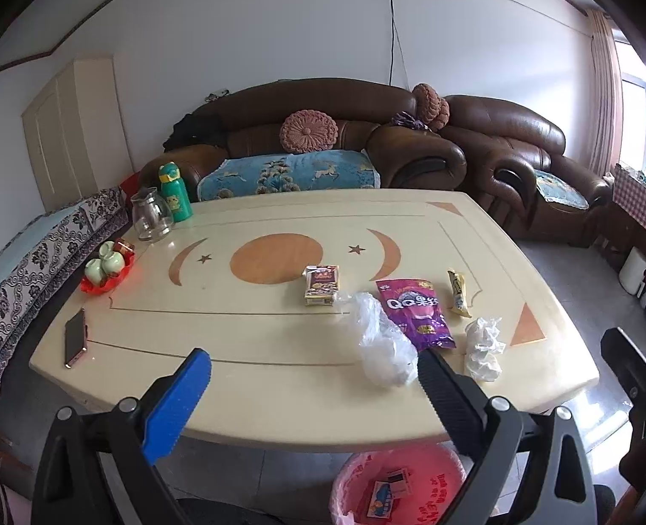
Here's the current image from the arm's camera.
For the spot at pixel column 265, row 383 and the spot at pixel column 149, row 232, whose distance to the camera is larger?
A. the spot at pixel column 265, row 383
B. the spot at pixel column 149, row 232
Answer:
B. the spot at pixel column 149, row 232
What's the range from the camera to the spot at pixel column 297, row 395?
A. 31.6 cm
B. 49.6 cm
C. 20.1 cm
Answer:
A. 31.6 cm
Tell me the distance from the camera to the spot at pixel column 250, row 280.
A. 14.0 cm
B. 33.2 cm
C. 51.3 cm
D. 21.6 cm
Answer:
C. 51.3 cm
